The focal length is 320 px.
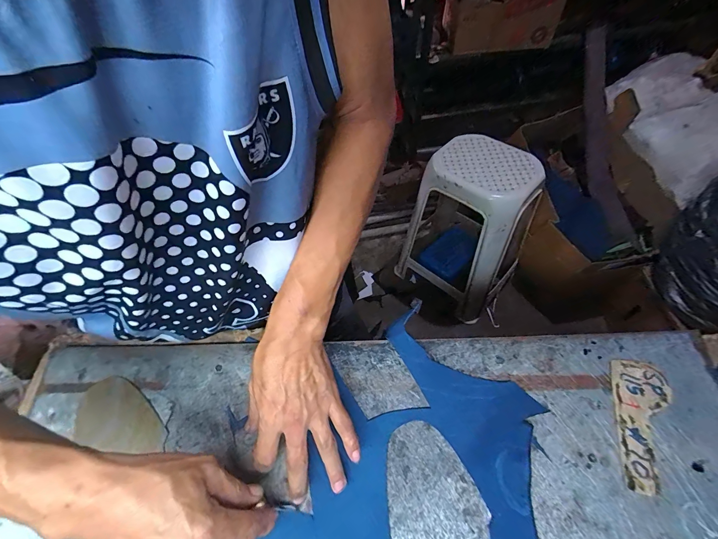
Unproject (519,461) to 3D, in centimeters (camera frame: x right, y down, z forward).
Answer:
(16.2, 19.4, 32.1)

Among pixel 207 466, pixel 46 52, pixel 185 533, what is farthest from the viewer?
pixel 207 466

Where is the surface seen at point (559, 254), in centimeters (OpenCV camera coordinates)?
(79.3, -6.0, 125.2)

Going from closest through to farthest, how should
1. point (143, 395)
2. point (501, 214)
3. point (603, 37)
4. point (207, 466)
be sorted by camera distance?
1. point (207, 466)
2. point (143, 395)
3. point (501, 214)
4. point (603, 37)

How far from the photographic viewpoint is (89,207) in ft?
0.545

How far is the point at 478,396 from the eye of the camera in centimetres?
35.1

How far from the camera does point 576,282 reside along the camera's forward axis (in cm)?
142.4

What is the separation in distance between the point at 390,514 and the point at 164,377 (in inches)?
11.41

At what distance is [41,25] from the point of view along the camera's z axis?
11.6cm

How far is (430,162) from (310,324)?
92.3 centimetres

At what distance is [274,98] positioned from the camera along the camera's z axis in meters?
0.206

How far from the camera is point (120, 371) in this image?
37.6cm

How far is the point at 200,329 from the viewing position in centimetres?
33.7

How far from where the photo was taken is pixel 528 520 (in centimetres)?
29.7

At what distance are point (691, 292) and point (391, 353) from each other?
116.2 cm

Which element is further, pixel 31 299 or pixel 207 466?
pixel 207 466

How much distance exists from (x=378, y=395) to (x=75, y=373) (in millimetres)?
356

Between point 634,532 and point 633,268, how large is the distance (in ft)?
3.990

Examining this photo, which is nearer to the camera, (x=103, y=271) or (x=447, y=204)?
(x=103, y=271)

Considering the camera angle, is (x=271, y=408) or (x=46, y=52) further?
(x=271, y=408)

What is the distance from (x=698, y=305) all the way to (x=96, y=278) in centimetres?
142.8

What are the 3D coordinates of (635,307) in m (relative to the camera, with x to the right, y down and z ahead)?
(1.041, 0.142, 1.195)

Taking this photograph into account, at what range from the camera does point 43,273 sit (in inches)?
7.57
